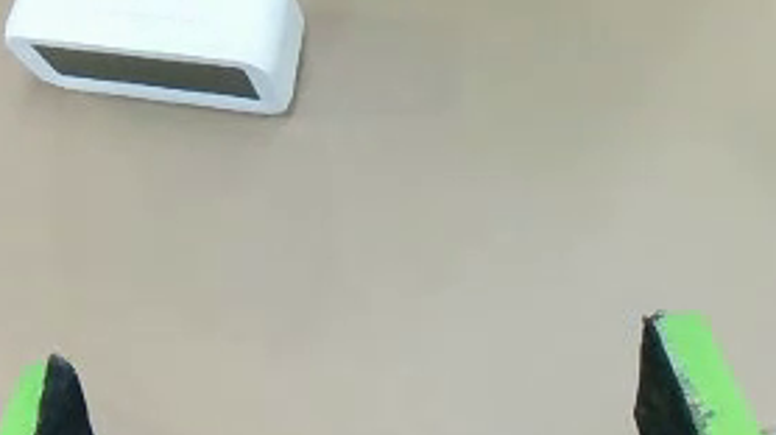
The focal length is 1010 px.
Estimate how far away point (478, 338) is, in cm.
44.7
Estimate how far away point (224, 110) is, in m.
0.504
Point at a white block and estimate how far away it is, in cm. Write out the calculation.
Location: (157, 32)
Edge pixels: (12, 9), (303, 46)
Span in pixels = √((303 − 12)² + (46 − 9)²) = 293 px
Physical span ≈ 14.0 cm
Distance = focal length × physical span ÷ span in pixels = 1010 × 14.0 ÷ 293 = 48.3 cm
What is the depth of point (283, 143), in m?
0.496
